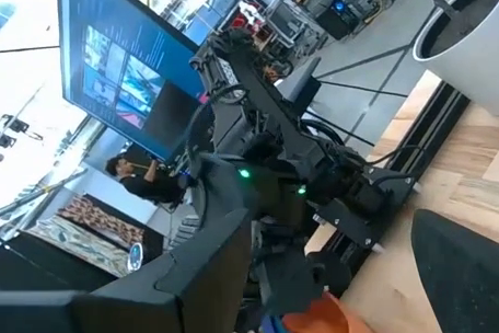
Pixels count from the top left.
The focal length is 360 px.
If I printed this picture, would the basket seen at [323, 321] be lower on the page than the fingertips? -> Yes.
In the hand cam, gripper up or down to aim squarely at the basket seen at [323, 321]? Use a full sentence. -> In the gripper's camera frame, the direction toward the basket seen at [323, 321] is down.
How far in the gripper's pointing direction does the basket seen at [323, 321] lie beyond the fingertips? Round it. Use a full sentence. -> The forward offset of the basket seen at [323, 321] from the gripper's fingertips along the tool axis is 24 centimeters.
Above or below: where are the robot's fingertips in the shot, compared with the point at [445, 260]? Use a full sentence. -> The robot's fingertips appear above the point at [445, 260] in the shot.
